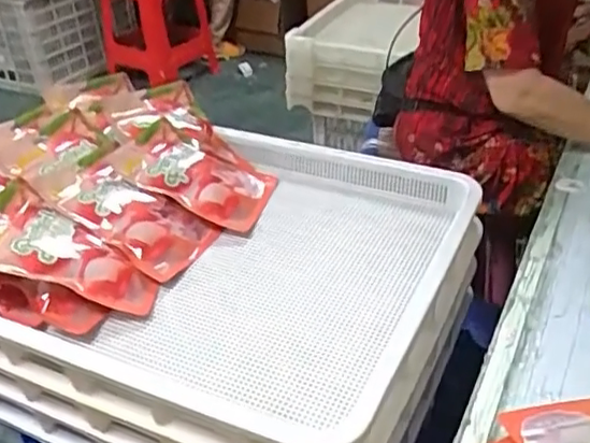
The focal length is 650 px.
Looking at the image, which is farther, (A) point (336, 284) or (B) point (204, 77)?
(B) point (204, 77)

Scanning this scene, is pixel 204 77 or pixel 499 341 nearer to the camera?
pixel 499 341

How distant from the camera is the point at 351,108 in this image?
1.507m

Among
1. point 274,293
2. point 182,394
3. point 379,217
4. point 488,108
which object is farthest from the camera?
point 488,108

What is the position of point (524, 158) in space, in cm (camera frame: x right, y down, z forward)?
(38.4, -10.5, 107.0)

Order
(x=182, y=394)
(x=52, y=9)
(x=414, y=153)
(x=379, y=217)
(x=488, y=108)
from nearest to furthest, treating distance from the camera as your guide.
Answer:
(x=182, y=394), (x=379, y=217), (x=488, y=108), (x=414, y=153), (x=52, y=9)

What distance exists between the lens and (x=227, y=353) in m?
0.745

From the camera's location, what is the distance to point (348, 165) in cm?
97.2

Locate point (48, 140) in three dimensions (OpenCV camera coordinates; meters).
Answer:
(-0.338, -0.112, 0.919)

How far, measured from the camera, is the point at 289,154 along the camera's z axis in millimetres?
998

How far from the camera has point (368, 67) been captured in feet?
4.633

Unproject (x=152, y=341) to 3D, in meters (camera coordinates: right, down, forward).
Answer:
(-0.161, 0.136, 0.749)

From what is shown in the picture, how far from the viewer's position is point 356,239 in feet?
2.943

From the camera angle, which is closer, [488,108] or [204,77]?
[488,108]

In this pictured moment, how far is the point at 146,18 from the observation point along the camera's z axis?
2.506 meters

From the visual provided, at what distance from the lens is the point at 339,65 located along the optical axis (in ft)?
4.745

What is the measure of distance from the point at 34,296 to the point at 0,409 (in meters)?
0.195

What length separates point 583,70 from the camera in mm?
1696

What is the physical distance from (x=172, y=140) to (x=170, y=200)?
0.128 metres

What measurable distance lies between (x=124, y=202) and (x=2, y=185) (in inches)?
6.29

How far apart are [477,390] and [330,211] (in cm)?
38.6

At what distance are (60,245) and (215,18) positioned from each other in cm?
205.5

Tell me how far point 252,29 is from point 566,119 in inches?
74.64
